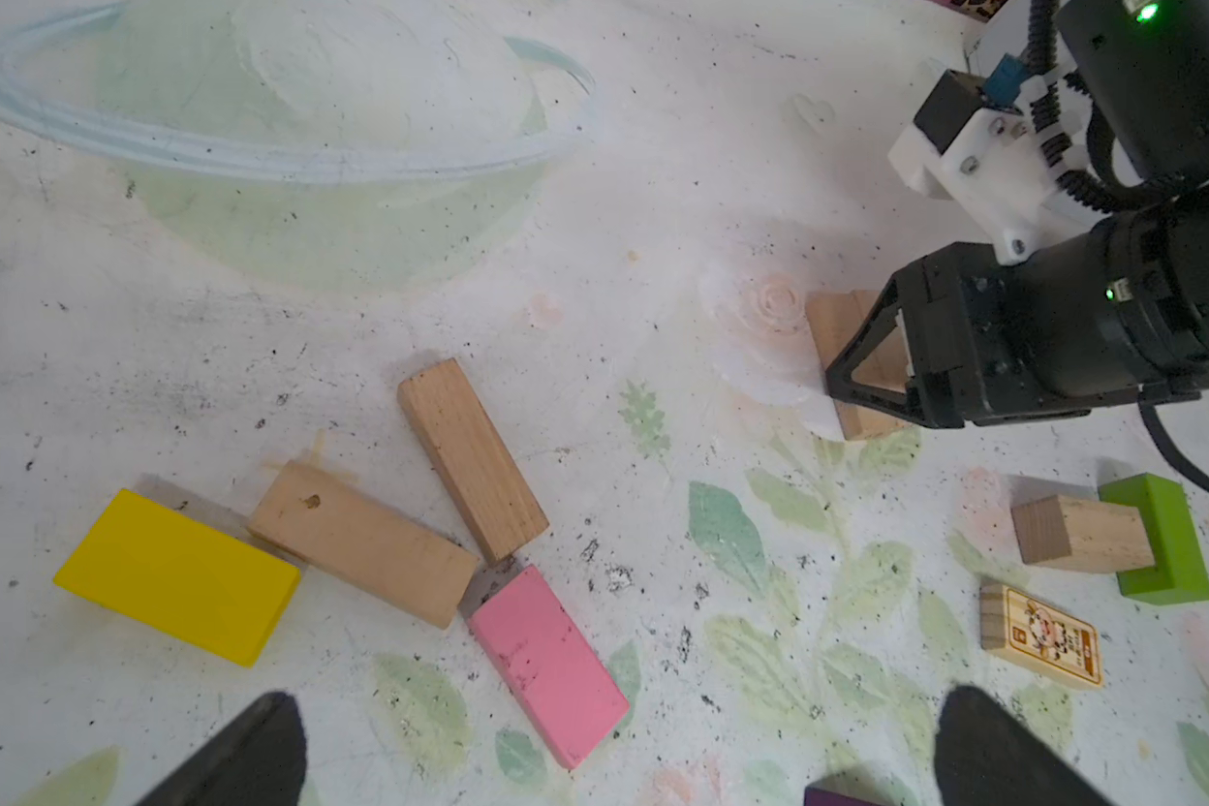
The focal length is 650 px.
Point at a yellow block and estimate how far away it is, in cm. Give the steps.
Position in the image: (160, 568)
Edges: (87, 536), (277, 621)
Apparent span = sqrt((277 - 87)**2 + (621 - 536)**2) = 208 px
Physical span ~ 6.2 cm
Distance from the camera = focal length * physical span / apparent span = 650 * 6.2 / 208 = 19.4 cm
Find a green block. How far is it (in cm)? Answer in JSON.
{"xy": [1174, 580], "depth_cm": 34.3}
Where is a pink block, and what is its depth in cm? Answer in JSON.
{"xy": [554, 673], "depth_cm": 23.3}
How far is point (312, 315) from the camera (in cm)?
26.9
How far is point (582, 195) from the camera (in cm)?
34.4
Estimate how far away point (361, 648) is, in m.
0.229
